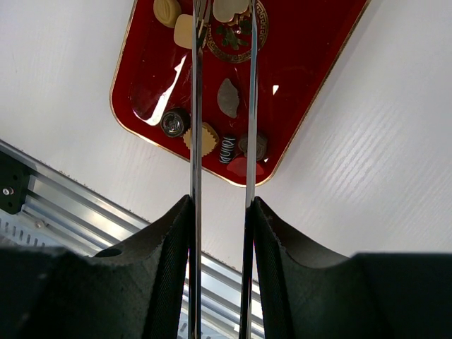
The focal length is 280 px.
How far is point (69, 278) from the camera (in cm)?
3.6
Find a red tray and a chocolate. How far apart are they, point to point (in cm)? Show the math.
Red tray: at (305, 33), depth ~ 21.9 cm
Chocolate: at (174, 123), depth ~ 24.9 cm
Gap in the image plane ~ 12.8 cm
Depth gap = 24.9 - 21.9 = 3.0 cm
Distance = sqrt(gap in the image plane**2 + depth gap**2) = sqrt(12.8**2 + 3.0**2) = 13.1 cm
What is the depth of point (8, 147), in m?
0.319
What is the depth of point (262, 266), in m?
0.096
